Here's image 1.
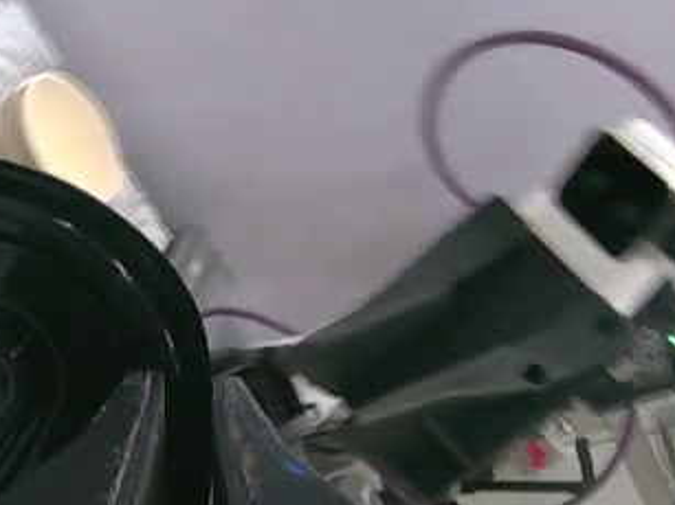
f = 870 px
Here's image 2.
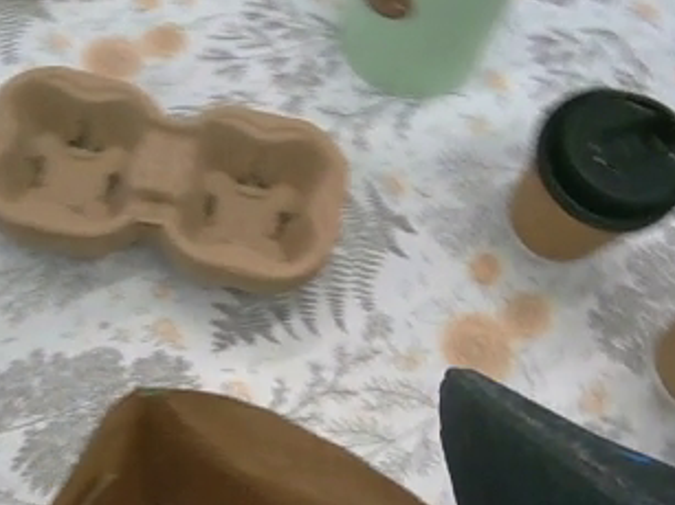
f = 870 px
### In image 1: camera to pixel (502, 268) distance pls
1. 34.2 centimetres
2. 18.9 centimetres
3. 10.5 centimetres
1. 34.2 centimetres

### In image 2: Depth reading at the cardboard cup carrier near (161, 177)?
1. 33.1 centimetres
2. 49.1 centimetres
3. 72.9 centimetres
2. 49.1 centimetres

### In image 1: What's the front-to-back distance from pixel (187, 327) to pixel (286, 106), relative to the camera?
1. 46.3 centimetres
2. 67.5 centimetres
2. 67.5 centimetres

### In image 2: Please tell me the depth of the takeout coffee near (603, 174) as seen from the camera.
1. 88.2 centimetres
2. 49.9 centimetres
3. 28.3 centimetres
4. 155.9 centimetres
2. 49.9 centimetres

